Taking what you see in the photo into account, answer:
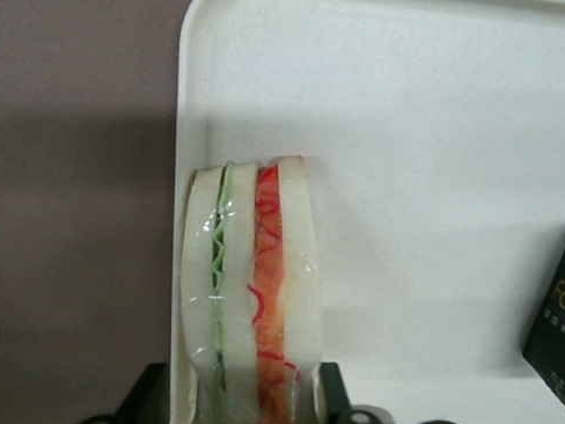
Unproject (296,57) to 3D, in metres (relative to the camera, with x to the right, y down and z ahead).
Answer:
(0.006, -0.063, 0.183)

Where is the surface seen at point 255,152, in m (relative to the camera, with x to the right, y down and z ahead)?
(-0.011, -0.025, 0.192)

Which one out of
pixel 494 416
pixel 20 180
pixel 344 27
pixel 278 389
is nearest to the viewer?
pixel 278 389

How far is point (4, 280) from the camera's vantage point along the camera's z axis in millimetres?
213

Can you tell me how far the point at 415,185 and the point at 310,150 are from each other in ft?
0.16

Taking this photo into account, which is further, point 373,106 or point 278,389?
point 373,106

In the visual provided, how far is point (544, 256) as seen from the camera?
20.2 cm

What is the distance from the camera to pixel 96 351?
22.2 cm

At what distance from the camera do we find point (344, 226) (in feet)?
0.66

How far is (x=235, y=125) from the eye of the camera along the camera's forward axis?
189mm

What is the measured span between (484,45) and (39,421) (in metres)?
0.28

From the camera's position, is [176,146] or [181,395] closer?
[176,146]

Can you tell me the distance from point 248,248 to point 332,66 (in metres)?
0.09

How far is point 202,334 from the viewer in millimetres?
148

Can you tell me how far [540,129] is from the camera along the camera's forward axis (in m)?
0.19

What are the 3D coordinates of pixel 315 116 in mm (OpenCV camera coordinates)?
(14, -40, 188)

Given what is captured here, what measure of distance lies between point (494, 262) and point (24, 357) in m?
0.23

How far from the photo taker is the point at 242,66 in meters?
0.18

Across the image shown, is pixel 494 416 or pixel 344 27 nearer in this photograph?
pixel 344 27

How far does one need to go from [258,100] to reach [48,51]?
8.8 cm

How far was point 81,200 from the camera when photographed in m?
0.20

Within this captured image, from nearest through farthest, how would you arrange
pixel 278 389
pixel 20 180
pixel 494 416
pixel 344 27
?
1. pixel 278 389
2. pixel 344 27
3. pixel 20 180
4. pixel 494 416

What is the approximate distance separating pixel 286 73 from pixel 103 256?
11.7 centimetres
